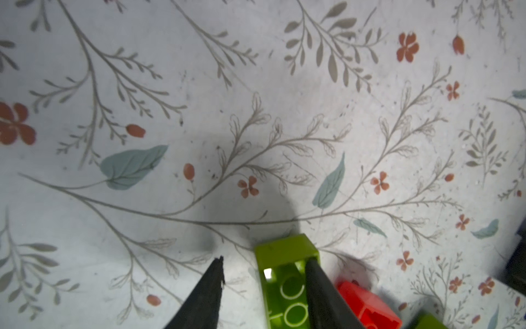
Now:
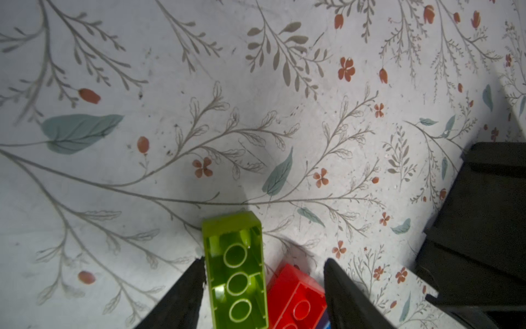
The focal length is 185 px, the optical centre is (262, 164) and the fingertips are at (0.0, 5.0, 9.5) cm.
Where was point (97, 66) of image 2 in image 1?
[138, 100]
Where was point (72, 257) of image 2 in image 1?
[139, 282]
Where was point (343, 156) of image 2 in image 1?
[407, 155]
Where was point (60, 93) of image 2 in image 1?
[111, 132]
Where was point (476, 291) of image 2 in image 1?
out of view
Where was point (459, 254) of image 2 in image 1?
out of view
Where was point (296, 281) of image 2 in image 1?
[360, 304]
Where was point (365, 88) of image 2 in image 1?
[433, 67]
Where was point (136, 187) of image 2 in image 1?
[186, 214]
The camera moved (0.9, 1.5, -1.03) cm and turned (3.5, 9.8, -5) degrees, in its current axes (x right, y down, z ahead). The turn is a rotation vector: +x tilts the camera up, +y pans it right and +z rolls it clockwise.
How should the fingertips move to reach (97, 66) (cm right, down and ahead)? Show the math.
In image 1: (138, 100)
Lens distortion: small, but non-square pixels can throw off triangulation
Estimated depth ≈ 9.0 cm
Right of the camera ≈ -8.1 cm
Down from the camera ≈ -4.4 cm
Offset = (right, down, depth) − fingertips = (-8.1, -4.4, 9.0) − (0.0, 5.0, 9.5) = (-8.1, -9.4, -0.5) cm
Would the fingertips close on that exact spot? no
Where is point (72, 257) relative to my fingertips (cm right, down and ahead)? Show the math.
In image 1: (139, 282)
Lens distortion: small
Without the rotation = (139, 282) rotated by (-3.5, -9.8, 5) degrees = (66, 304)
Shift in y = 304 − 257 = 47 px
Pixels from centre = 304 − 164 = 140 px
Depth = (focal length × move down − pixels from centre × move ahead) ÷ shift = (185 × 1.5 − 140 × (-1.03)) ÷ 47 = (277.5 − (-144.2)) ÷ 47 = 421.7 ÷ 47 = 9.0 cm
Right of the camera ≈ -9.3 cm
Down from the camera ≈ 4.3 cm
Offset = (right, down, depth) − fingertips = (-9.3, 4.3, 9.0) − (0.0, 5.0, 9.5) = (-9.3, -0.7, -0.5) cm
Would the fingertips close on that exact spot? no
